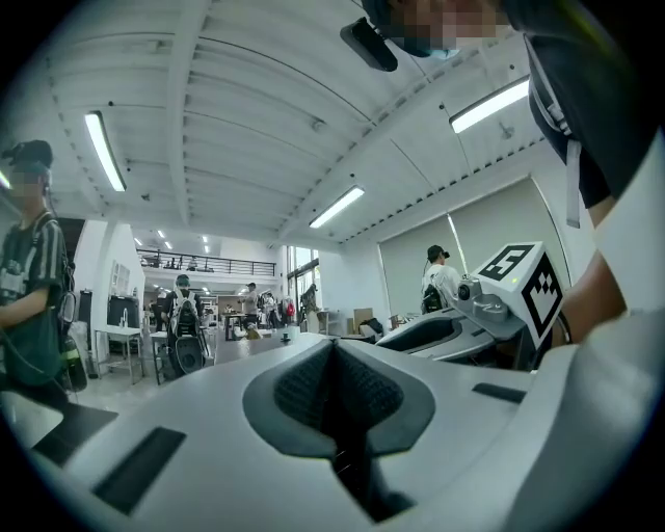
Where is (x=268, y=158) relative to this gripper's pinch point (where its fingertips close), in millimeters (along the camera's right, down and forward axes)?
(-956, -1606, 1814)

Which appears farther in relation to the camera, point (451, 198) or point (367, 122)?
point (451, 198)

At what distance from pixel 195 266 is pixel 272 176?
4.054 m

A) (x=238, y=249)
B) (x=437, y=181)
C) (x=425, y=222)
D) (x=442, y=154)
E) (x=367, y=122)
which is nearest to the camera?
(x=367, y=122)

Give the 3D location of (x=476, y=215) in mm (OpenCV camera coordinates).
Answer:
(3121, -1088, 2652)

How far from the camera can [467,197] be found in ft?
8.523

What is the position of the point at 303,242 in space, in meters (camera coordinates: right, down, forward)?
(-0.866, -0.651, 4.444)

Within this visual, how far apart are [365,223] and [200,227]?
4156 millimetres

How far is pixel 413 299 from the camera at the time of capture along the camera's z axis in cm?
371.7

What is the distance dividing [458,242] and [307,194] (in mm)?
3424

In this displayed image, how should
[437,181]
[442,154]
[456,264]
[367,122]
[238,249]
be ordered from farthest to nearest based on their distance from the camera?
[238,249] > [456,264] > [437,181] > [442,154] > [367,122]

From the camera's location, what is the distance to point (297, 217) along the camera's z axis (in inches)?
126.49

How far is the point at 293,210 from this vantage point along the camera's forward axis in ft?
10.717

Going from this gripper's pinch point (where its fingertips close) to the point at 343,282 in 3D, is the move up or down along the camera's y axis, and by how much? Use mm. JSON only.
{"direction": "down", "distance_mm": 527}

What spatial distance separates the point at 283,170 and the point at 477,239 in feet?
13.267

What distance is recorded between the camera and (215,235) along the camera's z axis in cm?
314.9

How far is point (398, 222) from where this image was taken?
12.677 feet

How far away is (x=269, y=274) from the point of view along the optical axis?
4.954 meters

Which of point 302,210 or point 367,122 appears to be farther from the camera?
point 302,210

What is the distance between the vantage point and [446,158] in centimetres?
207.5

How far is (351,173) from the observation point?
2.425 metres

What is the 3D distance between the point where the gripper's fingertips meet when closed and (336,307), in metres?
5.595

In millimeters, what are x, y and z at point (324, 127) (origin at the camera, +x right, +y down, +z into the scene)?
(-116, -1732, 1590)

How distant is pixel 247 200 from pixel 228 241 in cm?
241.5

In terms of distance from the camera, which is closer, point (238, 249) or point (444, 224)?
point (444, 224)

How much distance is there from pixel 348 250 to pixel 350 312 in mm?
2039

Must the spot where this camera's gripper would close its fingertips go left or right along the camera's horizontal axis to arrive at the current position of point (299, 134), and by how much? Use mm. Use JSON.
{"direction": "left", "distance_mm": 447}
